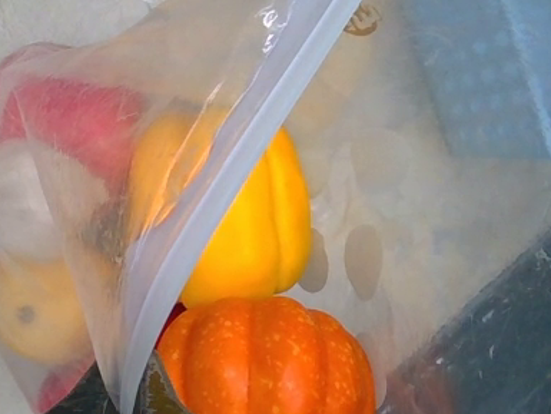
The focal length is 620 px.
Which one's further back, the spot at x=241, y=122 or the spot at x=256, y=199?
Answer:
the spot at x=256, y=199
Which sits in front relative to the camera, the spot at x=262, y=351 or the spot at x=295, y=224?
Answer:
the spot at x=262, y=351
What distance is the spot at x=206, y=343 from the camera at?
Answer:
~20.4 cm
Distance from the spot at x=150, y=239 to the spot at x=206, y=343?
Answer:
~10.9 cm
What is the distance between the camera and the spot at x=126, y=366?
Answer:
~10.4 cm
